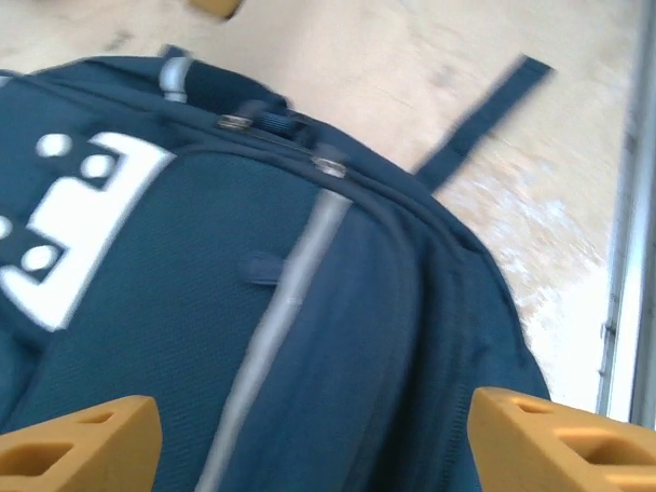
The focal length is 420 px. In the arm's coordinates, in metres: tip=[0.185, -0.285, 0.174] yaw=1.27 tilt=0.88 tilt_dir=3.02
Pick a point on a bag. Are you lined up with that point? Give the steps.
Bag: at (185, 243)
Where the gripper would land if it went straight down: (344, 419)
Gap right in the picture ≈ -0.073 m
Gap up in the picture ≈ 0.077 m
Picture right, in the arm's axes = (cos(yaw), sin(yaw)) = (cos(1.27), sin(1.27)) = (0.296, 0.955)
Picture up, in the arm's axes = (-sin(yaw), cos(yaw)) = (-0.955, 0.296)
Move = gap right × picture right + gap up × picture up = -0.073 × (0.296, 0.955) + 0.077 × (-0.955, 0.296) = (-0.095, -0.047) m
Target = tip + move = (0.185, -0.285) + (-0.095, -0.047) = (0.090, -0.332) m
Distance to move = √((-0.095)² + (-0.047)²) = 0.106 m
Lined up (within 0.02 m)? 0.106 ≥ 0.02, so no
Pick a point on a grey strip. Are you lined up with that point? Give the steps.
Grey strip: at (330, 207)
Where the gripper would land if it went straight down: (344, 419)
Gap right in the picture ≈ -0.003 m
Gap up in the picture ≈ 0.081 m
Picture right, in the arm's axes = (cos(yaw), sin(yaw)) = (cos(1.27), sin(1.27)) = (0.296, 0.955)
Picture up, in the arm's axes = (-sin(yaw), cos(yaw)) = (-0.955, 0.296)
Move = gap right × picture right + gap up × picture up = -0.003 × (0.296, 0.955) + 0.081 × (-0.955, 0.296) = (-0.078, 0.021) m
Target = tip + move = (0.185, -0.285) + (-0.078, 0.021) = (0.107, -0.264) m
Distance to move = √((-0.078)² + 0.021²) = 0.081 m
Lined up (within 0.02 m)? 0.081 ≥ 0.02, so no
